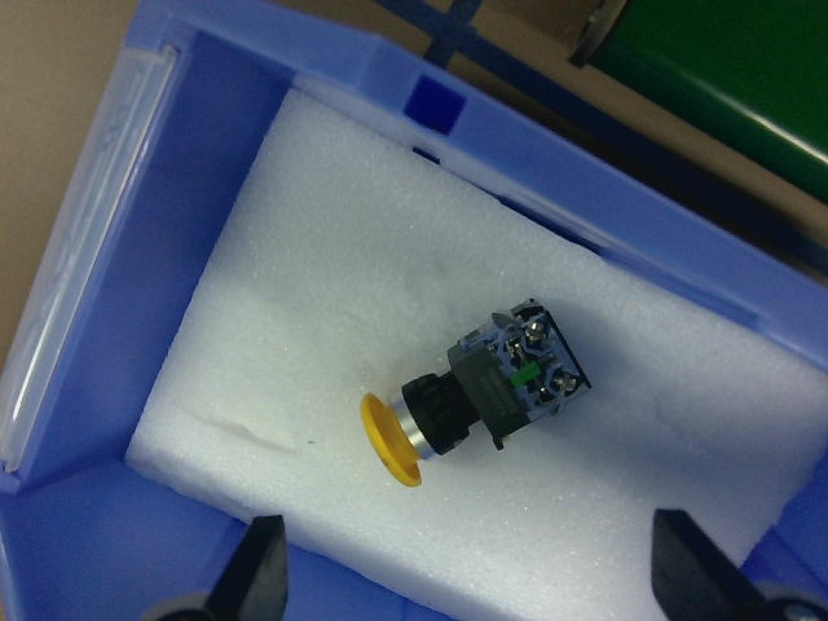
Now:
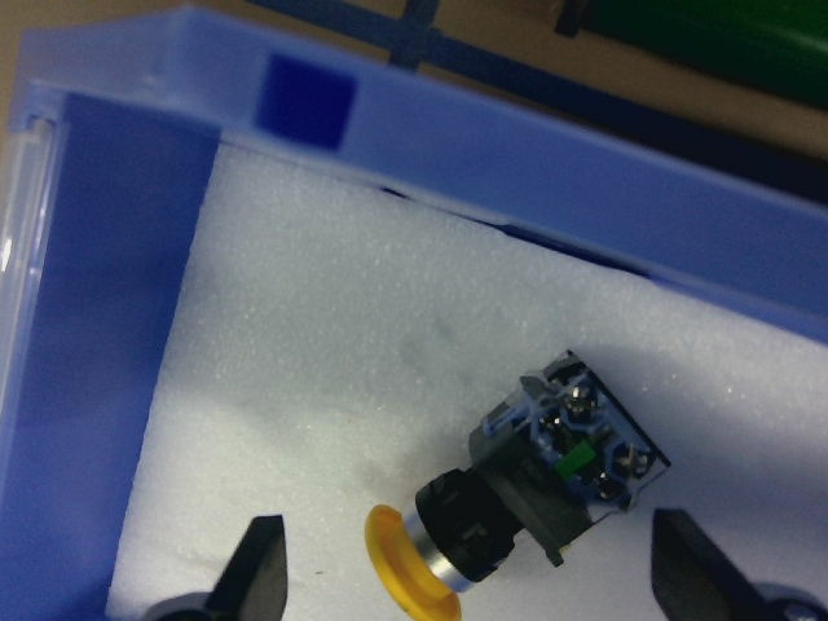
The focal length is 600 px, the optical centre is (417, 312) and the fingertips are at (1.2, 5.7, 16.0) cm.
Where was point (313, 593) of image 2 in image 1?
[302, 458]
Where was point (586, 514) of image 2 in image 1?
[527, 414]
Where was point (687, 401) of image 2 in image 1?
[610, 349]
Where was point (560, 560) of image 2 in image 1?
[502, 447]
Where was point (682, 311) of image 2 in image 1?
[619, 283]
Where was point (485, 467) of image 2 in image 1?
[459, 371]
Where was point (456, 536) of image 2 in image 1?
[431, 416]
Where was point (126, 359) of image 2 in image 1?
[184, 248]
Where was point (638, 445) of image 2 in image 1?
[571, 371]
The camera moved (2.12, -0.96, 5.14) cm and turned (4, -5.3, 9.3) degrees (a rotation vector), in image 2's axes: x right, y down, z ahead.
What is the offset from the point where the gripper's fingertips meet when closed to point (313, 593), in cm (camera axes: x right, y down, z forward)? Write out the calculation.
Same point in image 1: (302, 458)
Lens distortion: small
Without the rotation = (302, 458) rotated by (-4, 5.3, -9.3) degrees = (385, 514)
Shift in y = 514 - 593 = -79 px
Pixels from centre = 514 - 312 = 202 px
Depth = (focal length × move down - pixels from centre × move ahead) / shift = (600 × (-0.96) - 202 × 5.14) / (-79) = (-576 - 1038.28) / (-79) = -1614.28 / (-79) = 20.4 cm
Right of the camera = (x - centre x) × depth / focal length = (313 - 417) × 20.4 / 600 = -3.5 cm
Down from the camera = (y - centre y) × depth / focal length = (593 - 312) × 20.4 / 600 = 9.6 cm
From the fingertips = (right, down, depth) - fingertips = (-3.5, 9.6, 20.4) - (1.2, 5.7, 16.0) = (-4.7, 3.9, 4.4) cm
Between the fingers? no
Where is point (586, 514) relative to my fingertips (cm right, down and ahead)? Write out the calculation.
Same point in image 1: (527, 414)
Lens distortion: small
Without the rotation = (527, 414) rotated by (-4, 5.3, -9.3) degrees = (606, 436)
Shift in y = 436 - 514 = -78 px
Pixels from centre = 436 - 312 = 124 px
Depth = (focal length × move down - pixels from centre × move ahead) / shift = (600 × (-0.96) - 124 × 5.14) / (-78) = (-576 - 637.36) / (-78) = -1213.36 / (-78) = 15.6 cm
Right of the camera = (x - centre x) × depth / focal length = (586 - 417) × 15.6 / 600 = 4.4 cm
Down from the camera = (y - centre y) × depth / focal length = (514 - 312) × 15.6 / 600 = 5.3 cm
From the fingertips = (right, down, depth) - fingertips = (4.4, 5.3, 15.6) - (1.2, 5.7, 16.0) = (3.2, -0.4, -0.4) cm
Between the fingers? maybe
